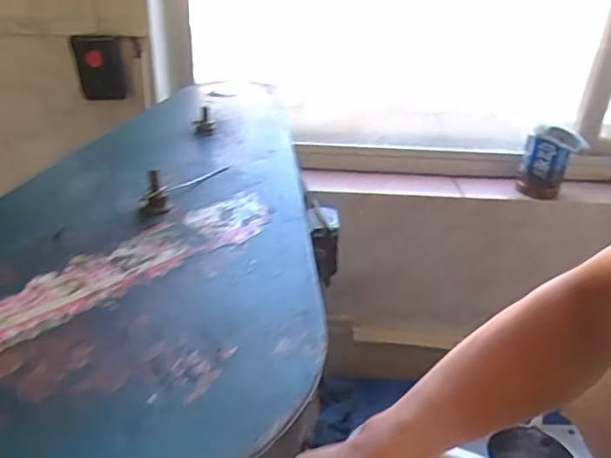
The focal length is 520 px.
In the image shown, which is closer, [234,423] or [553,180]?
[234,423]

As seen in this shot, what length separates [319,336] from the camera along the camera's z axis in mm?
336

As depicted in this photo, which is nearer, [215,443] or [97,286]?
[215,443]

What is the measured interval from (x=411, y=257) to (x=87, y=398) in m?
0.900

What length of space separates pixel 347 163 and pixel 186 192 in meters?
0.628

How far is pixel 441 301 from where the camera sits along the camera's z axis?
3.756ft

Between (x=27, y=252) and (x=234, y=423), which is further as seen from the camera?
(x=27, y=252)

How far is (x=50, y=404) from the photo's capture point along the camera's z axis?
0.267 meters

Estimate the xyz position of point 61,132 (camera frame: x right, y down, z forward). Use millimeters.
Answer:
(-470, -185, 1002)

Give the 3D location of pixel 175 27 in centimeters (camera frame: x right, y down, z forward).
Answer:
(-20.6, -31.8, 82.2)

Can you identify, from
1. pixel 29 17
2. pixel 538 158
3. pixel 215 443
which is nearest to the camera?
pixel 215 443

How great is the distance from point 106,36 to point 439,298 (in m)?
0.838

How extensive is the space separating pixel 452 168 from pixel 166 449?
0.945 m

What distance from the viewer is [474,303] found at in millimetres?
1152

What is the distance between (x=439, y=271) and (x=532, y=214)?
0.735 feet

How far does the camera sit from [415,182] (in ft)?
3.445

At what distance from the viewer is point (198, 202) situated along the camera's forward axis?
18.33 inches

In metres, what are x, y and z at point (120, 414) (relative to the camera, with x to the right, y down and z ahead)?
(-0.095, 0.095, 0.267)

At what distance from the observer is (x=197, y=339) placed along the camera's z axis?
32.2 cm

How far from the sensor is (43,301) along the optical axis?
33.3 centimetres

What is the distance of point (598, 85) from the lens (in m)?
1.048

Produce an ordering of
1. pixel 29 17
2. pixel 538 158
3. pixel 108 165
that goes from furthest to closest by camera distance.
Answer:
pixel 538 158 > pixel 29 17 > pixel 108 165

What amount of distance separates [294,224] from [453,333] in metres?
0.822
